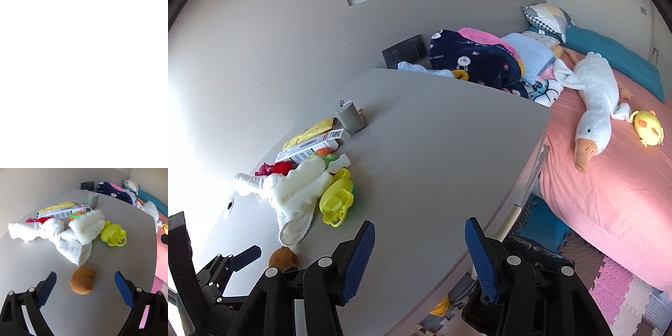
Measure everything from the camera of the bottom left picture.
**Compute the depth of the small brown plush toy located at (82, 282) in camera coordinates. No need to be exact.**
11 centimeters.

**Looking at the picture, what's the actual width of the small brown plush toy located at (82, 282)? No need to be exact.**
I'd put it at 3 centimeters.

